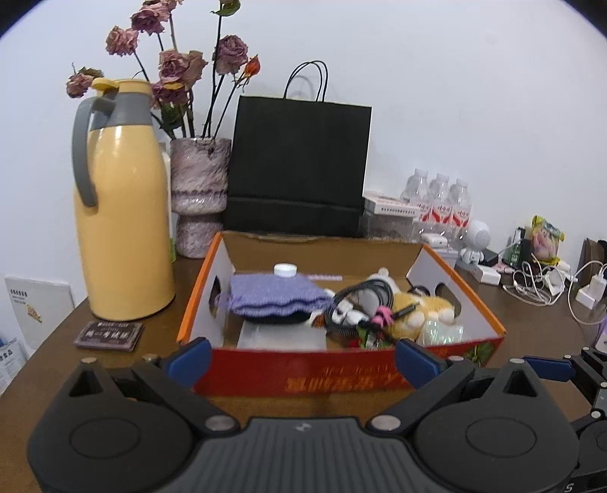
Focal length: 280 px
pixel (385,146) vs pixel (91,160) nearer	pixel (91,160)
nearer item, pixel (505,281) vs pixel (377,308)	pixel (377,308)
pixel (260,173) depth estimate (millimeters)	490
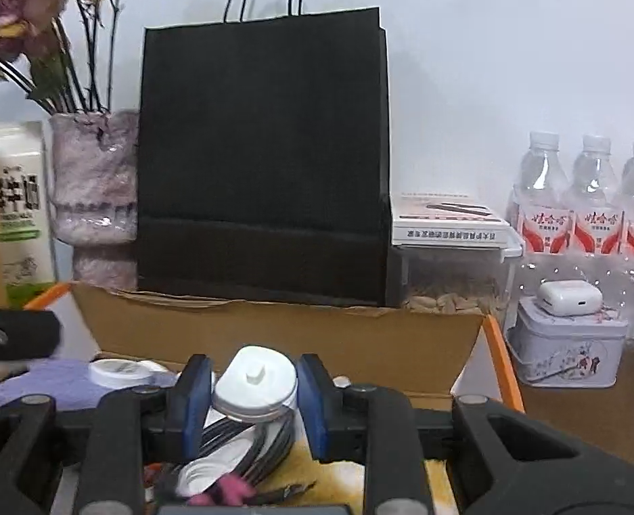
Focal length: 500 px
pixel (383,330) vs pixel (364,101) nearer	pixel (383,330)
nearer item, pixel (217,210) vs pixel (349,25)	pixel (349,25)
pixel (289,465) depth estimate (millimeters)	221
